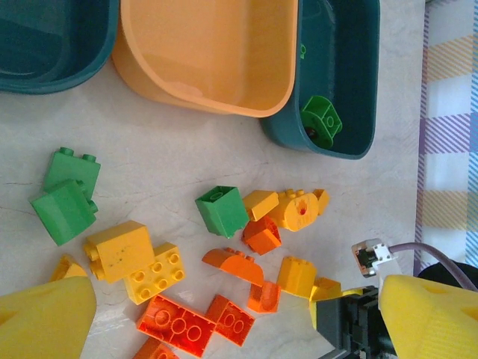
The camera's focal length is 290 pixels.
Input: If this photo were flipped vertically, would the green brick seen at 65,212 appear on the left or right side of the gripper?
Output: Left
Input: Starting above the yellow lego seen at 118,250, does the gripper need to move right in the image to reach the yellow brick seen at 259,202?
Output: Yes
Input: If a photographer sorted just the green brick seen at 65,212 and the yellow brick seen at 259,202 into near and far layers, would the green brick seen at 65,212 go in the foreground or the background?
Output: The foreground
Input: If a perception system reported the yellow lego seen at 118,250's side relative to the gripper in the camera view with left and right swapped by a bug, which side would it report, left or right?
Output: Right
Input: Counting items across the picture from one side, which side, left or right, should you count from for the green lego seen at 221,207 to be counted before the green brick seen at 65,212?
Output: Right
